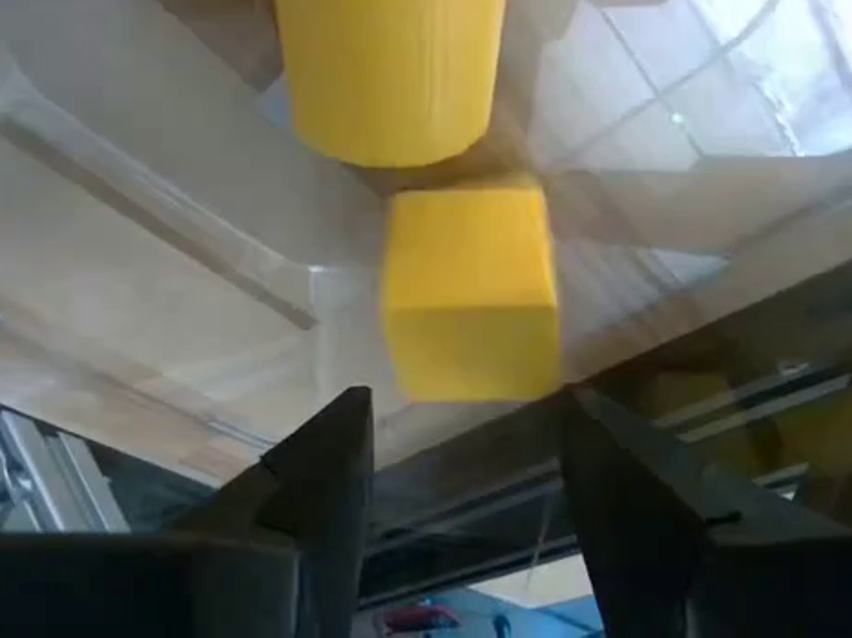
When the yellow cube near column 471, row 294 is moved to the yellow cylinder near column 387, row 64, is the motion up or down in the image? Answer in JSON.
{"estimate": "up"}
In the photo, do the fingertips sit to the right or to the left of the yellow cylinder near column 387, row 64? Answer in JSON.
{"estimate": "right"}
